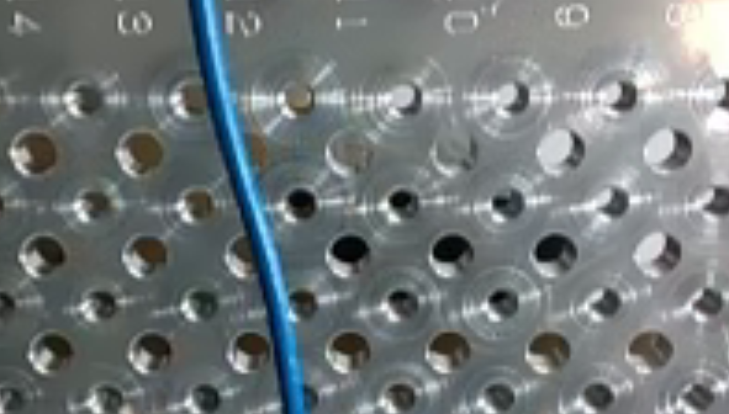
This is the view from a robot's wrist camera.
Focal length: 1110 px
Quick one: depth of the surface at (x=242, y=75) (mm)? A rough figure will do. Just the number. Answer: 211
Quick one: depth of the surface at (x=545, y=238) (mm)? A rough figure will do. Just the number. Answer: 223
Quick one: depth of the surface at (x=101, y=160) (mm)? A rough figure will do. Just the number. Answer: 212
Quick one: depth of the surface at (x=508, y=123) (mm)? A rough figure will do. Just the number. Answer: 215
